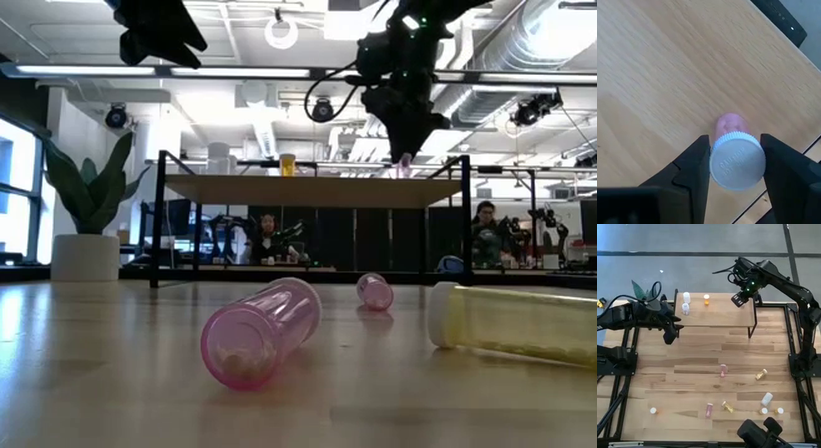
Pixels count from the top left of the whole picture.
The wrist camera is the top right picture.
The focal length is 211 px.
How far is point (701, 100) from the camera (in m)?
0.15
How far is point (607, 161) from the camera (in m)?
0.16
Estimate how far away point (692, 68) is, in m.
0.15
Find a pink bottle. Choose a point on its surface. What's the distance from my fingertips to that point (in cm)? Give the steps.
Where the fingertips would meet: pixel (737, 143), depth ≈ 10.9 cm
Pink bottle: pixel (734, 155), depth ≈ 9.4 cm
Ahead = object depth − fingertip depth = 9.4 − 10.9 = -1.5 cm
Right of the fingertips ≈ -0.3 cm
Down from the fingertips ≈ 0.3 cm
Straight-line distance = √(ahead² + right² + down²) = √((-1.5)² + (-0.3)² + 0.3²) = 1.6 cm
